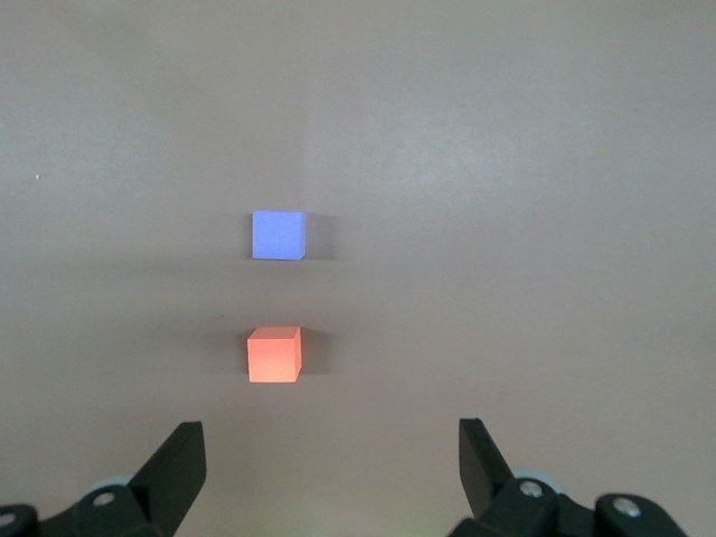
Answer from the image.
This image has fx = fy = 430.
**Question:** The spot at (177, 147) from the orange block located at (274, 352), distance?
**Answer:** Approximately 30.9 cm.

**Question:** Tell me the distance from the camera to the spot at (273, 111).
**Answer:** Approximately 57.9 cm.

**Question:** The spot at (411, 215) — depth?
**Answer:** Approximately 60.0 cm.

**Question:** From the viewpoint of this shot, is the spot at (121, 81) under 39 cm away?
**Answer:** No.

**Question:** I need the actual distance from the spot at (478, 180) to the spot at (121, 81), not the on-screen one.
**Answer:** Approximately 49.9 cm.

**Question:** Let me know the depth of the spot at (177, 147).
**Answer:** Approximately 58.7 cm.

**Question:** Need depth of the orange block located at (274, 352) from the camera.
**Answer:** Approximately 57.0 cm.

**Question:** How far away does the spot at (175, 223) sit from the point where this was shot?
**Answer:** Approximately 60.4 cm.

